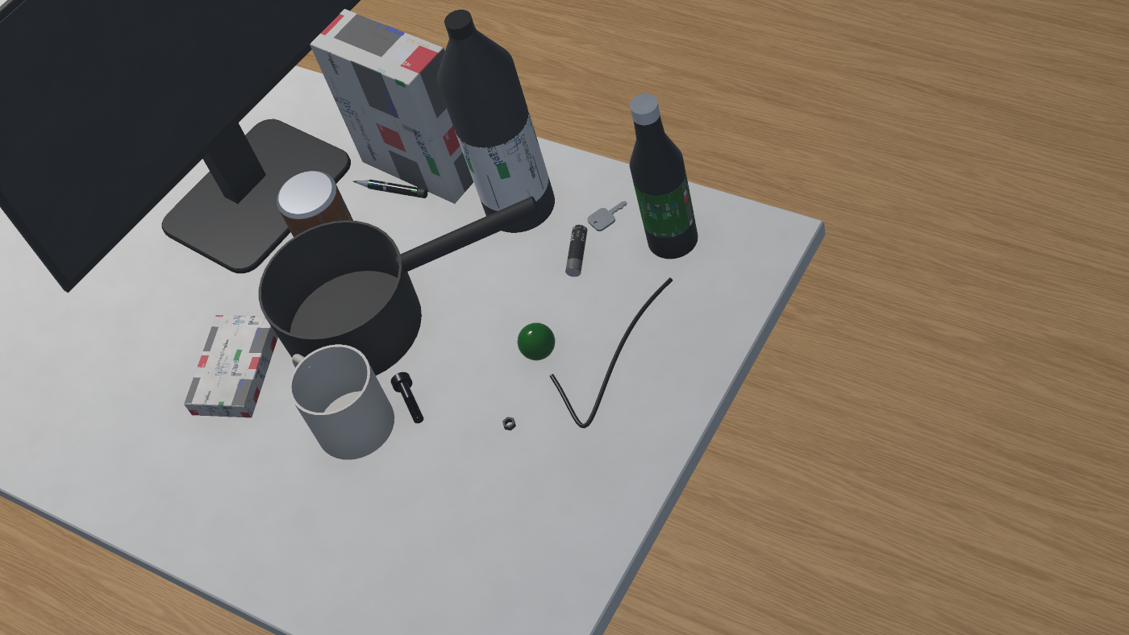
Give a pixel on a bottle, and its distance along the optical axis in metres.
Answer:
(493, 122), 1.675 metres

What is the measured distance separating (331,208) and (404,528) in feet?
1.323

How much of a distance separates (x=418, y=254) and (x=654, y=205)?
27.4 centimetres

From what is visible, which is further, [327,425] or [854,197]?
[854,197]

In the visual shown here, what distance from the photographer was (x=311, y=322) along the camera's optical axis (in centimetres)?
180.3

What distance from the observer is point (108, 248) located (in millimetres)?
1772

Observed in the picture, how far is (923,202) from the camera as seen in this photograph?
8.307 feet

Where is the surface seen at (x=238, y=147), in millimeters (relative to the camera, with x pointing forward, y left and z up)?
(1895, 411, 214)

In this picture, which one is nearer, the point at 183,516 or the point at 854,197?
the point at 183,516

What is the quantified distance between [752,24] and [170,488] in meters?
1.592

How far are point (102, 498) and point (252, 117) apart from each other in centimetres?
58.7

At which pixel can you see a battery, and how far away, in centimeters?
(576,251), 177.1 centimeters

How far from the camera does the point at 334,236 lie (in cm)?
178.4

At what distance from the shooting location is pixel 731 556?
2.219m

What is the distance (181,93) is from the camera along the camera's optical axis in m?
1.767

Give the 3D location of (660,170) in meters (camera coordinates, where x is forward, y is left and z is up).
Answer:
(1.643, -0.105, 0.161)

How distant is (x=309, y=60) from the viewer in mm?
3039

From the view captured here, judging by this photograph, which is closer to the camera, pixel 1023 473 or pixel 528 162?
pixel 528 162

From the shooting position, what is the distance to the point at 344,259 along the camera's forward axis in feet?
5.964
